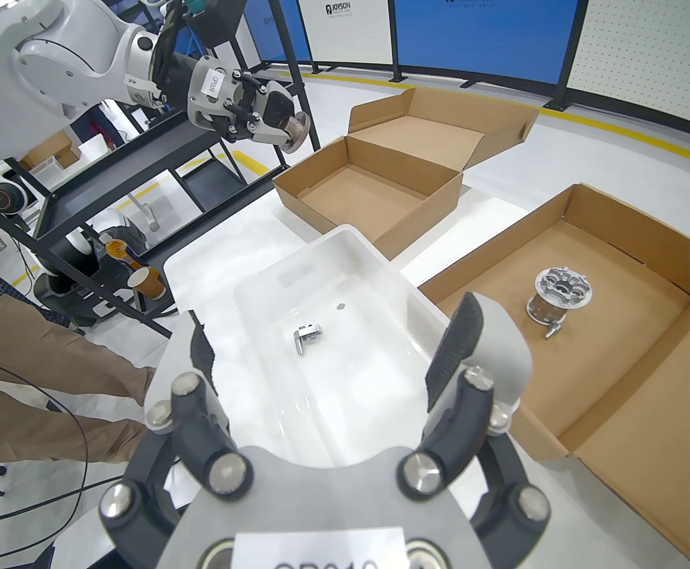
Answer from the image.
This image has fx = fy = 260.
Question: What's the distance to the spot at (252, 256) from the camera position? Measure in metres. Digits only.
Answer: 0.52

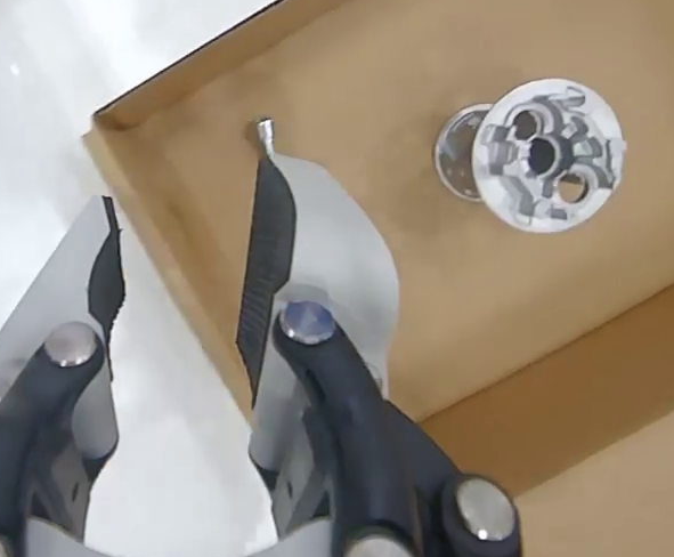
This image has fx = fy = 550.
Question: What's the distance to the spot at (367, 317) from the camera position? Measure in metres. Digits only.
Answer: 0.10

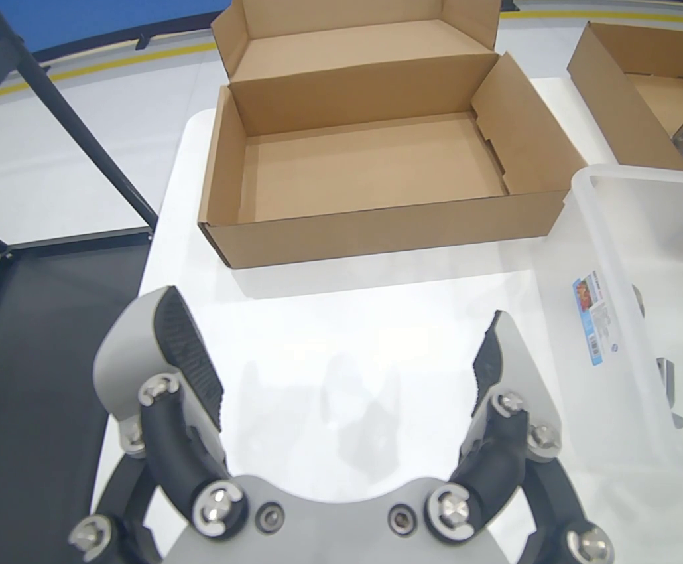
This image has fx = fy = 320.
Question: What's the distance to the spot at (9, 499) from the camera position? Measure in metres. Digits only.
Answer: 0.35

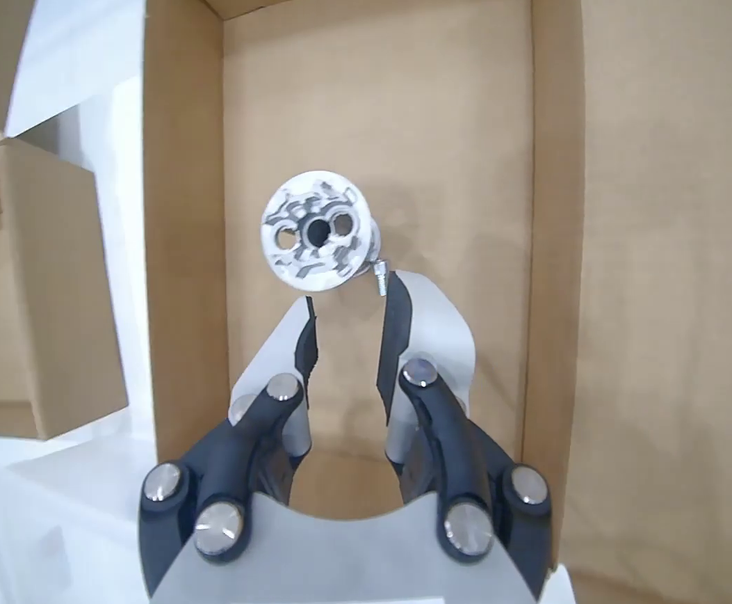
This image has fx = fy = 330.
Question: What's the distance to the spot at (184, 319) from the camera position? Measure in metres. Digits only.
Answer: 0.20

